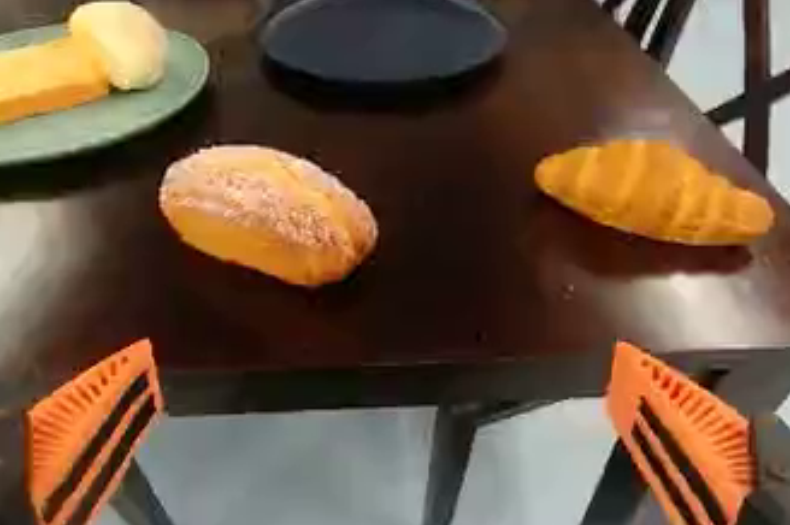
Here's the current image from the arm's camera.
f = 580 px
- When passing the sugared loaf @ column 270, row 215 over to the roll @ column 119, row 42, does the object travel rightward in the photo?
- No
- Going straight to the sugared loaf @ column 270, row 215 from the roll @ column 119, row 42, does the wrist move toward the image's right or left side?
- Right
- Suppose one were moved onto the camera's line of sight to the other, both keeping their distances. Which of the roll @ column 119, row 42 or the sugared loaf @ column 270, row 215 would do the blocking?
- The sugared loaf
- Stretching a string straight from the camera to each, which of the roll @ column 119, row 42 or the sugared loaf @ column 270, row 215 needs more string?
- The roll
